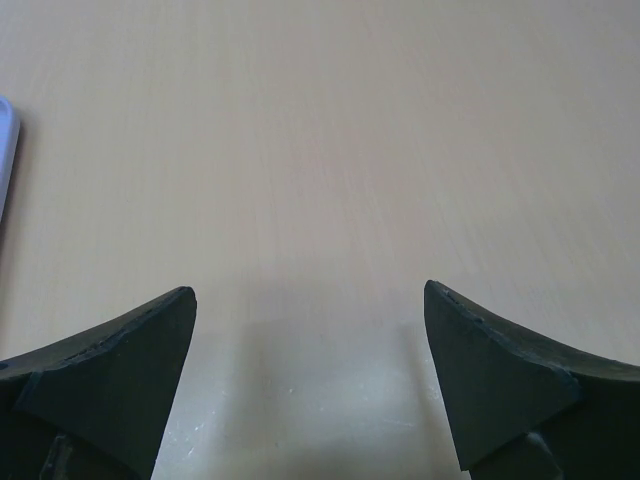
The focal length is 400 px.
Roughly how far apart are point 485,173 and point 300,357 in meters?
0.14

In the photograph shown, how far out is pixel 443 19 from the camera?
299 mm

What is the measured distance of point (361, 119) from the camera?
251 mm

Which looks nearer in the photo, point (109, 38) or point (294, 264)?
point (294, 264)

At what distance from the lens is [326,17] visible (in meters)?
0.31

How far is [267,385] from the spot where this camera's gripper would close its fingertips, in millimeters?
54

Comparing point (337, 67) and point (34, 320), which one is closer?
point (34, 320)

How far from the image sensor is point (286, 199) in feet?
0.73

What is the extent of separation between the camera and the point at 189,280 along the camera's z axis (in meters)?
0.20

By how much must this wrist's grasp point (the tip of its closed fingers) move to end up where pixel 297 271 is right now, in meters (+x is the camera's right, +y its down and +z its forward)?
(-0.007, -0.005, 0.052)

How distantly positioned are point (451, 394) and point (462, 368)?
0.01 metres

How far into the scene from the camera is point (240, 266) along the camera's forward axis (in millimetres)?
205

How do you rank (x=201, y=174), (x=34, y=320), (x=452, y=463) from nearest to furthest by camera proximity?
1. (x=452, y=463)
2. (x=34, y=320)
3. (x=201, y=174)

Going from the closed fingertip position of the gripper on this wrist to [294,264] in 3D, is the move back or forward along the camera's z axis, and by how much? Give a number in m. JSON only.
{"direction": "forward", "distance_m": 0.054}

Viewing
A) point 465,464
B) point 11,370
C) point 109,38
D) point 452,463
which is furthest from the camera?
point 109,38

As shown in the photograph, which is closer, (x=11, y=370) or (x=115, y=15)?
(x=11, y=370)

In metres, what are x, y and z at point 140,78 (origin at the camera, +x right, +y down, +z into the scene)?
(-0.134, -0.122, 0.289)

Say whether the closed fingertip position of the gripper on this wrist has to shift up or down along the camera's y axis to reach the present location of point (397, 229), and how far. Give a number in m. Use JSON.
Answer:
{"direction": "up", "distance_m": 0.026}

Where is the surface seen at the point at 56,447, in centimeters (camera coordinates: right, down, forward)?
(-4.9, 3.8, 7.2)

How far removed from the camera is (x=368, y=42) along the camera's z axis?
29.1cm

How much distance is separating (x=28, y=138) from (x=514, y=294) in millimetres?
317

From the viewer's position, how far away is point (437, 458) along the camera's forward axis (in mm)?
156

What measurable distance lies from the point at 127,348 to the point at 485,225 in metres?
0.18

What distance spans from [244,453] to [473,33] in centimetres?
30.7

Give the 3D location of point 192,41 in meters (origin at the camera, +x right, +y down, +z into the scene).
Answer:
(-0.102, -0.159, 0.308)

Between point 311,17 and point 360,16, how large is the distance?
1.53 inches

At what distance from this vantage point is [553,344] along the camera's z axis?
86 millimetres
